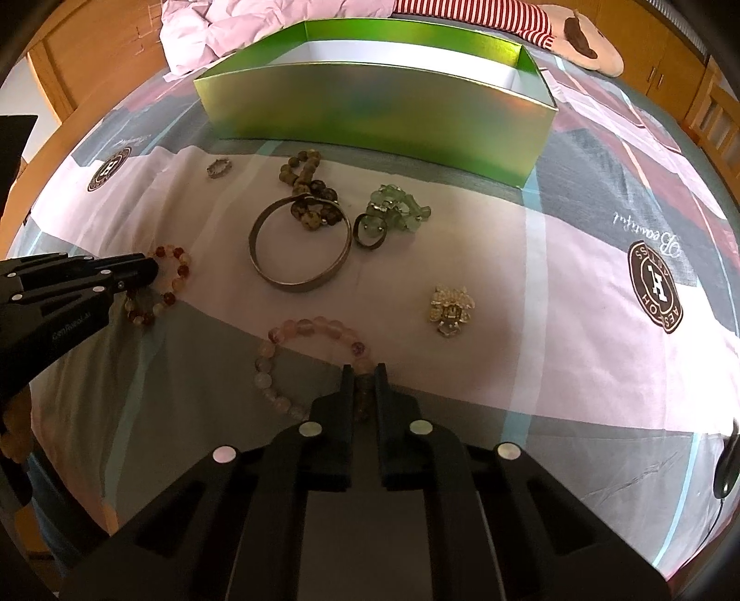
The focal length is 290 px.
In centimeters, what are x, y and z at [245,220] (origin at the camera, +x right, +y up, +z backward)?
(-7.8, 5.2, -16.9)

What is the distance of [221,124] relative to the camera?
0.198 metres

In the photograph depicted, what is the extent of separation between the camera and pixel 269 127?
0.194 m

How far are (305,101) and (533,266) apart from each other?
0.188m

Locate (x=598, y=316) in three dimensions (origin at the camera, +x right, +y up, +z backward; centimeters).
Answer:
(14.4, -1.0, -13.3)

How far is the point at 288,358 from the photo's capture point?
131 mm

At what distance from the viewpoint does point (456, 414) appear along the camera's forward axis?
11.8 centimetres

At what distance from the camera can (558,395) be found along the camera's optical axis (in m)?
0.117

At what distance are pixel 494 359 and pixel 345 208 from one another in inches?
4.75

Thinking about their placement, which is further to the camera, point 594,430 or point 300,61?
point 300,61

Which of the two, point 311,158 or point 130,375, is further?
point 311,158

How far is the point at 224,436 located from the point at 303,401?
4.6 centimetres

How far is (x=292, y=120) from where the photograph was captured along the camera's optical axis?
0.182m

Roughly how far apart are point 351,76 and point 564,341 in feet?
0.659

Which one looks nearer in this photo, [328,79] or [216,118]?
[328,79]

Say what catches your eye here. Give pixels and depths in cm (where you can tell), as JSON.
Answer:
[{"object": "pink bead bracelet", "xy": [305, 356]}, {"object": "green box", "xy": [370, 106], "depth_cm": 15.6}, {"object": "metal bangle", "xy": [298, 250]}]

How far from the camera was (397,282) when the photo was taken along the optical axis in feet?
0.479

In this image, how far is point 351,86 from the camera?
14.4cm
